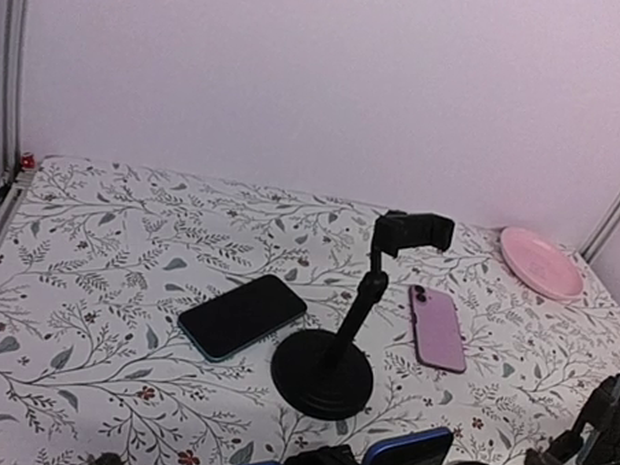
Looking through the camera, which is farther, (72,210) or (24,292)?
(72,210)

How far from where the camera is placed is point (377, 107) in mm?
697

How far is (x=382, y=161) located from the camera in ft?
2.496

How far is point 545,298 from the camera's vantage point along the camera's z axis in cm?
76.2

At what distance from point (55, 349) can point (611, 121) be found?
38.59 inches

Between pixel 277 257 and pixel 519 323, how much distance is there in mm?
391

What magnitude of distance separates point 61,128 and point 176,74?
19.4 cm

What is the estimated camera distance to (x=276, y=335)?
1.679 feet

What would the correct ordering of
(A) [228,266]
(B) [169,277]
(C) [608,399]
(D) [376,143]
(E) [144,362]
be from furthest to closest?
(D) [376,143], (A) [228,266], (B) [169,277], (E) [144,362], (C) [608,399]

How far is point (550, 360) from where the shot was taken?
627 mm

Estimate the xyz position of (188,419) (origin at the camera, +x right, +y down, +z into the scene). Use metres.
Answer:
(-0.112, 0.170, 0.396)

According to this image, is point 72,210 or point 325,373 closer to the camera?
point 325,373

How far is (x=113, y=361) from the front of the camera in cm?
41.7

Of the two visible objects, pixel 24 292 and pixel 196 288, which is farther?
pixel 196 288

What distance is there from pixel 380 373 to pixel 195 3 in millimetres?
517

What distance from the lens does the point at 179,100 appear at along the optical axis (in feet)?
2.082

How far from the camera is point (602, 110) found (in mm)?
759

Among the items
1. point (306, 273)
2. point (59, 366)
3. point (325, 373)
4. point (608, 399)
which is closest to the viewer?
point (608, 399)

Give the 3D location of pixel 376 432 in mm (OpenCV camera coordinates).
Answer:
(68, 206, 448)

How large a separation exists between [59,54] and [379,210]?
56.9cm

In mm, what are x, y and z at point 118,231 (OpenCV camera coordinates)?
(-242, -3, 561)

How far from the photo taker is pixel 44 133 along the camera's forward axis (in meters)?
0.619

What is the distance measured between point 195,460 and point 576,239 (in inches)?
37.89
